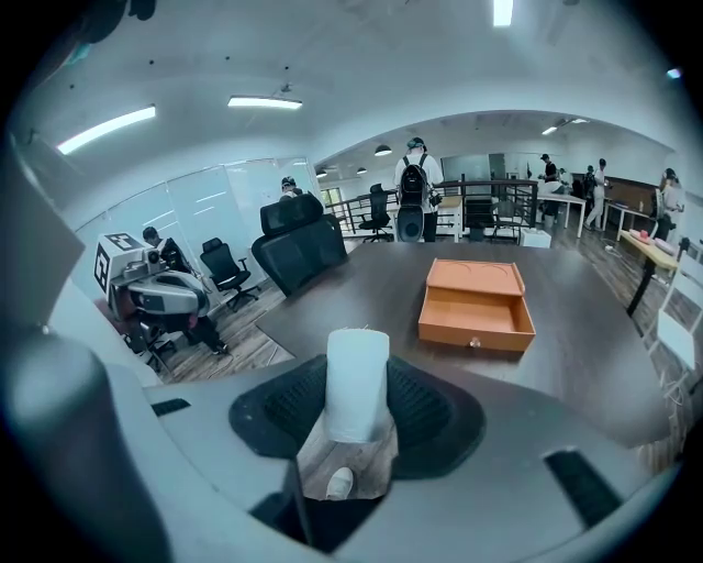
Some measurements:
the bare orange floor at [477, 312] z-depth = 36.3 centimeters
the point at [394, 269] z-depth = 67.9 centimeters
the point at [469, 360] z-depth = 28.0 centimeters
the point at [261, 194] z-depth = 299.5 centimeters
